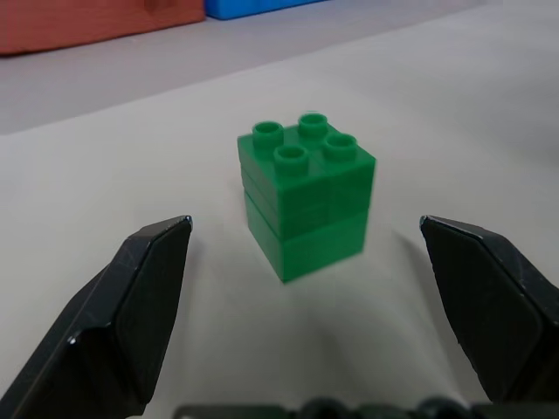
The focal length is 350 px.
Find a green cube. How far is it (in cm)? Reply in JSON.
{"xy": [306, 197], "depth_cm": 9.2}
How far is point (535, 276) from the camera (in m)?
0.065
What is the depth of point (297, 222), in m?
0.096
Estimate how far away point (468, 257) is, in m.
0.079
